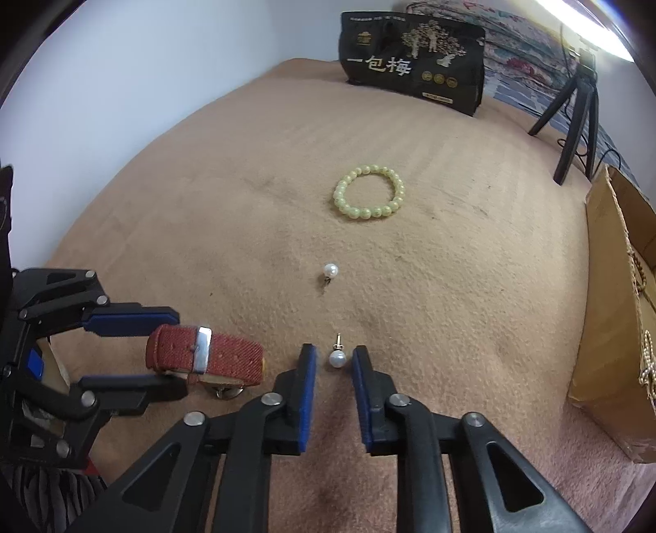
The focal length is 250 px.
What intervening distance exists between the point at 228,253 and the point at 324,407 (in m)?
0.121

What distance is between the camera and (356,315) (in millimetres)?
136

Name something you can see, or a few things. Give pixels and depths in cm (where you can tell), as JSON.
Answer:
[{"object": "open cardboard box", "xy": [611, 312]}, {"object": "yellow-green bead bracelet", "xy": [369, 192]}, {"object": "pearl stud earring", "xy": [337, 359], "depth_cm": 12.2}]

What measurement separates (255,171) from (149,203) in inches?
5.38

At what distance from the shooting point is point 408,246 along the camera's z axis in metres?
0.155

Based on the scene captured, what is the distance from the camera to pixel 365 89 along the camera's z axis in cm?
31.2

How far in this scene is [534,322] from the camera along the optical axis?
0.119 metres

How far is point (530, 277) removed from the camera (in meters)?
0.134

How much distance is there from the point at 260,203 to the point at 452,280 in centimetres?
15.3

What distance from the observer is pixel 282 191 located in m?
0.194

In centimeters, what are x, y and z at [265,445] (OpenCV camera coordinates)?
(-2.0, 4.9, 6.4)

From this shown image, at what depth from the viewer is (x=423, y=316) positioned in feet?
0.432

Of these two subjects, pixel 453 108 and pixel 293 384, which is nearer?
pixel 293 384

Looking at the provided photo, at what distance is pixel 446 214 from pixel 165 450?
203 millimetres

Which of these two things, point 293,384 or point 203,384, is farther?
point 203,384

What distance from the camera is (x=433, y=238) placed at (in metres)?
0.156

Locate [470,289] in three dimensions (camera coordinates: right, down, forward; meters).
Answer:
(0.084, 0.002, 0.136)

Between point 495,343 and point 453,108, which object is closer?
point 495,343
